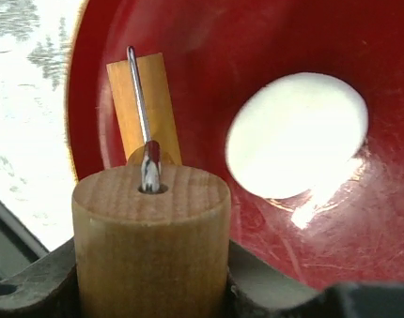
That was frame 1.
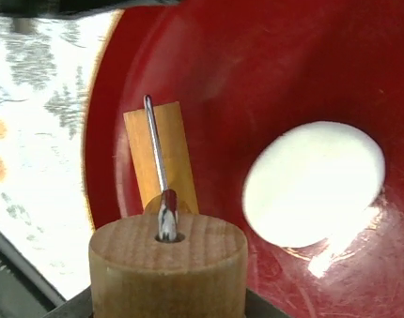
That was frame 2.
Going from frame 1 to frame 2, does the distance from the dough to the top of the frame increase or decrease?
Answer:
increase
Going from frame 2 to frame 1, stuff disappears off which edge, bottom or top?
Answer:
top
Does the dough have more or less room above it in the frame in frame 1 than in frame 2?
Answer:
less
